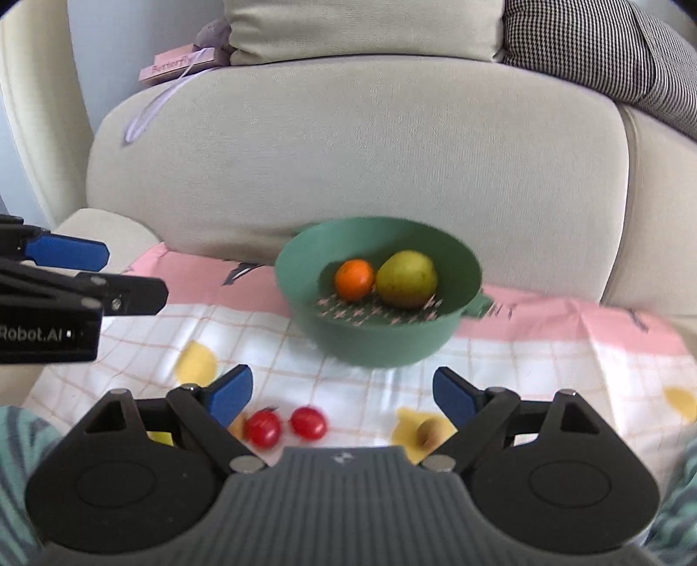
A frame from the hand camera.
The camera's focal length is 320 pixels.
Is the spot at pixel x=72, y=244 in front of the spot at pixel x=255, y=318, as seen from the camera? yes
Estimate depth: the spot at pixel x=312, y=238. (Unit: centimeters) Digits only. 35.9
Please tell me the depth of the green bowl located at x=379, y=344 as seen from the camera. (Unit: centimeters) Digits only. 23.9
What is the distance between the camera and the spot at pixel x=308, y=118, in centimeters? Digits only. 37.4
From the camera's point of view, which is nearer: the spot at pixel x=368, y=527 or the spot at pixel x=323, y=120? spot at pixel x=368, y=527
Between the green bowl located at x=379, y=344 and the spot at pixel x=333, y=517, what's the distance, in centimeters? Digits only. 20.0
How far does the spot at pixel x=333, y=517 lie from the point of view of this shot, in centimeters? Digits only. 4.0
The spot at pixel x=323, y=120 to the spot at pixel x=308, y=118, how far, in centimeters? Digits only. 2.1
